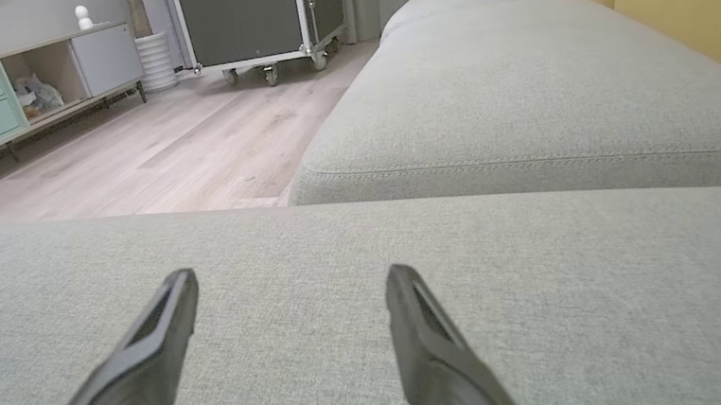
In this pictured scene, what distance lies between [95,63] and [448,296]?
110.16 inches

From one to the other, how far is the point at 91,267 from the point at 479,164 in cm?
40.2

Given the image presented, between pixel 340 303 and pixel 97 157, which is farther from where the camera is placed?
pixel 97 157

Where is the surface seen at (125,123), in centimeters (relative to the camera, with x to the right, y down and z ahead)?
(-130.4, -44.7, 248.0)

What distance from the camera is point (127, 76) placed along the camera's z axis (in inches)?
105.92

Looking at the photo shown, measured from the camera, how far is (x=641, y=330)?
21.7 centimetres

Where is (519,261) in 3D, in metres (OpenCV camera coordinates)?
(0.088, 0.034, 0.275)

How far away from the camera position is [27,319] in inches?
10.73

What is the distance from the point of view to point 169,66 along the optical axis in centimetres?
315.7

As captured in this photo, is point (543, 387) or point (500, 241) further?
point (500, 241)

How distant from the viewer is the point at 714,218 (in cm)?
30.9

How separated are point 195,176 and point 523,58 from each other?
1156 mm

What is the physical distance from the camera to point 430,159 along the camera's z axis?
1.809 feet

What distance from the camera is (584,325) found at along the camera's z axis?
222 millimetres

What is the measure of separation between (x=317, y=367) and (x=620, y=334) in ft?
0.434

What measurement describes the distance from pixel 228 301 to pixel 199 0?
262.7cm

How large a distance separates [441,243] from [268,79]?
2501 mm

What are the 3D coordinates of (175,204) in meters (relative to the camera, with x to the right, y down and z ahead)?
(-0.563, 0.005, 1.367)

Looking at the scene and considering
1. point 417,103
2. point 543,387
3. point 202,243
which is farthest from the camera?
point 417,103

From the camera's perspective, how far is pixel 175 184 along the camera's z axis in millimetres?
1515

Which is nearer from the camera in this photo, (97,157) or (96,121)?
(97,157)

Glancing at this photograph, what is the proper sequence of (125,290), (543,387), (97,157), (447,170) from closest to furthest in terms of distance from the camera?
(543,387) < (125,290) < (447,170) < (97,157)

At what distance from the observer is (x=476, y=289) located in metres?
0.253
